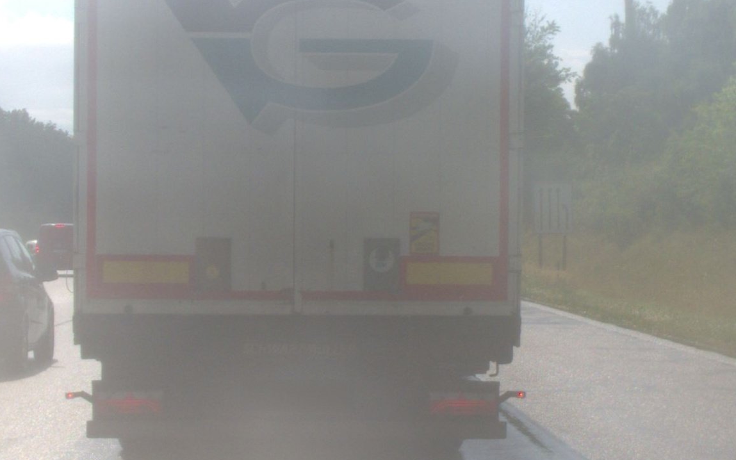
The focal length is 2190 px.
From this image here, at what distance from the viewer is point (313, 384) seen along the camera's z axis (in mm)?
15044

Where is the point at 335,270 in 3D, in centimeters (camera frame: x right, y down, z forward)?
(-18, 23, 1246)

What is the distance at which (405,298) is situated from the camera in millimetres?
12258

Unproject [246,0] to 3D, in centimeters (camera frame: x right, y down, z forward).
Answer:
(-68, -127, 1225)

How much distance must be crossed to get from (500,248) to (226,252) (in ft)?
5.08

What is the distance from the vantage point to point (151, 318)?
12.3 m

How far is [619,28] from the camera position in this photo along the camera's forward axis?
12108mm

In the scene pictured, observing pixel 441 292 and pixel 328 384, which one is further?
pixel 328 384

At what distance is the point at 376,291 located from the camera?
40.9 ft

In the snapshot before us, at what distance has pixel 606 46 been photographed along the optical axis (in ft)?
40.6

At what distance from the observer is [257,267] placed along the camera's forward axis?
40.8ft

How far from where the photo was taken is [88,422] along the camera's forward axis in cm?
1216

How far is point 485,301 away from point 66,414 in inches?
94.9

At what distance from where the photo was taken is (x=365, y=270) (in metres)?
12.5

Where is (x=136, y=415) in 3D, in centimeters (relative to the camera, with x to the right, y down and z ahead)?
(-130, 104, 1231)

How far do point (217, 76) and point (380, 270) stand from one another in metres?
1.44

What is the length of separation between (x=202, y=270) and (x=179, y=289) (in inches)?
6.3

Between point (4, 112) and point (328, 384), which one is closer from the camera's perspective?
point (4, 112)

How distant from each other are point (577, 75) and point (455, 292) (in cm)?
137

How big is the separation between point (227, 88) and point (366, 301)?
4.63 ft
